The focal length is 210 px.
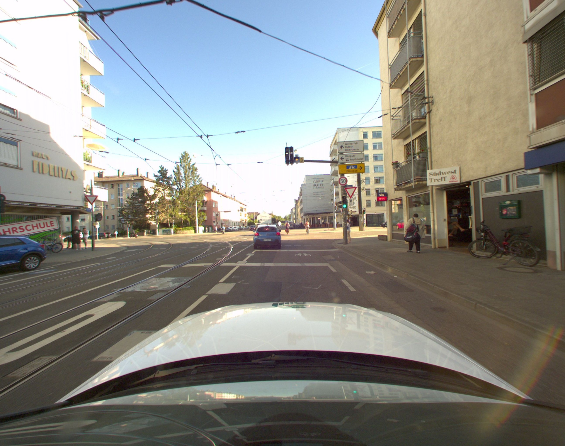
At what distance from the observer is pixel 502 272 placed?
16.5 feet

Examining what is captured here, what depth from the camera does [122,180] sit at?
183ft

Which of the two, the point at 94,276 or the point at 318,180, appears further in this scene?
the point at 318,180

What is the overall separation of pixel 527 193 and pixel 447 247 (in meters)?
3.83

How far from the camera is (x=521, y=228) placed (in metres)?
5.63

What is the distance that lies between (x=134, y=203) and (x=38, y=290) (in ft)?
183

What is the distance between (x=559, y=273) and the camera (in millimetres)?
4727

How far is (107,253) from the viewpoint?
1442 cm

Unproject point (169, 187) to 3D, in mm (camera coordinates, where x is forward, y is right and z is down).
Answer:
(51733, -28698, -8226)

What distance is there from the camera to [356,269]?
693 cm

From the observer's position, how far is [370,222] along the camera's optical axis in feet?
174

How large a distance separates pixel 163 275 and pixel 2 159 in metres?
13.2

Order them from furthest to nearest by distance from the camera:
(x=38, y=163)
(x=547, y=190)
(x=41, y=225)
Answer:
1. (x=41, y=225)
2. (x=38, y=163)
3. (x=547, y=190)

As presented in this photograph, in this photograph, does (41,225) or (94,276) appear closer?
(94,276)

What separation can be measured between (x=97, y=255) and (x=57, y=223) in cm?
513

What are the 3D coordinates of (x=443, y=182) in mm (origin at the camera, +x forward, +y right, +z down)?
(8047, 5960, -1467)

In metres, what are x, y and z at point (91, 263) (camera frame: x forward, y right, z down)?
(9.82, -9.08, 1.93)

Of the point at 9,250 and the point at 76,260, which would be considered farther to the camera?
the point at 76,260

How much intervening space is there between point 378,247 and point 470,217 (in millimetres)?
4019

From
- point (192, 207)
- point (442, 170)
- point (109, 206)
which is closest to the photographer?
point (442, 170)

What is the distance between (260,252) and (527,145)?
33.8 feet

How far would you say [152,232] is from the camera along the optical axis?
184ft

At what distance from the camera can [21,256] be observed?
28.1ft
